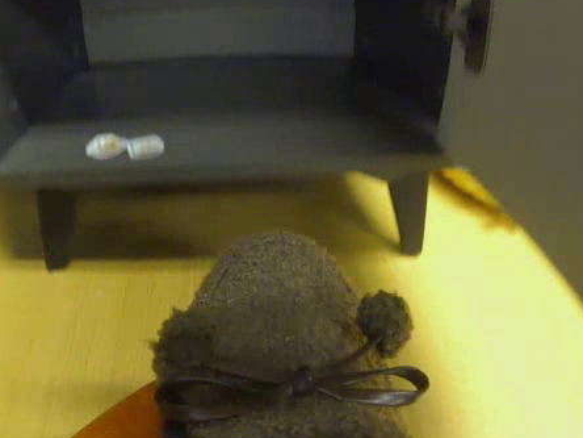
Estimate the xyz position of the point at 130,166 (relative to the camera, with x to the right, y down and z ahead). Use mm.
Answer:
(-108, -41, 275)

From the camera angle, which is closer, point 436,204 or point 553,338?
point 553,338

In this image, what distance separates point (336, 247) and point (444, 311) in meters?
0.117

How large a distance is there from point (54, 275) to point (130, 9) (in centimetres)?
37.7

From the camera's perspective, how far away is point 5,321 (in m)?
0.282

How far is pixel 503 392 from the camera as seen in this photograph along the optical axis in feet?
0.878

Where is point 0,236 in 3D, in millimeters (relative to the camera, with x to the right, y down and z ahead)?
(-293, 24, 367)

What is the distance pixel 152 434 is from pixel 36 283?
283 mm

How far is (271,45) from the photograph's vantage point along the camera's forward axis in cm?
51.8

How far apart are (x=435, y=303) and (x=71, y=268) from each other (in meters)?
0.314

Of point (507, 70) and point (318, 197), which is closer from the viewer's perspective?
point (507, 70)

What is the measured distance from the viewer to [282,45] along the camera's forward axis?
521mm

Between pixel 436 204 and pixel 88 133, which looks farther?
pixel 436 204

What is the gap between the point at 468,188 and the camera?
1.565 feet

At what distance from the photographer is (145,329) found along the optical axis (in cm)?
29.5

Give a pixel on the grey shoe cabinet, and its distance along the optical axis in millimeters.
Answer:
[191, 155], 292 millimeters

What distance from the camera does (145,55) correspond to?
0.494 metres

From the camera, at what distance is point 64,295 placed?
1.031 feet
